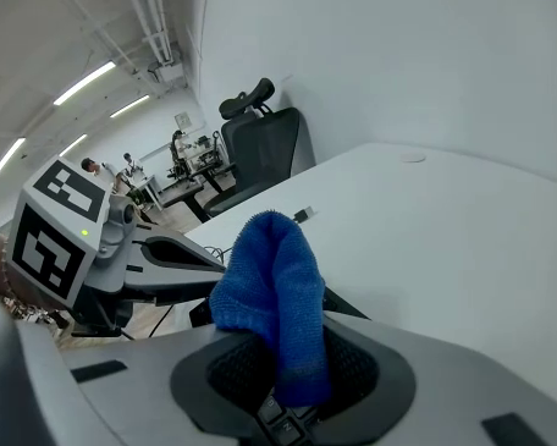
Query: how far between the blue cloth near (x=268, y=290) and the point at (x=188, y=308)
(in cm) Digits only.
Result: 18.4
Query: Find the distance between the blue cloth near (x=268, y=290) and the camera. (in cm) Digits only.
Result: 9.3
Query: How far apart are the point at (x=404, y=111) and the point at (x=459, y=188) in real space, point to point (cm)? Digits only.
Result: 28.1
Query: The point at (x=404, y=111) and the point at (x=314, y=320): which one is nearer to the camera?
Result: point at (x=314, y=320)
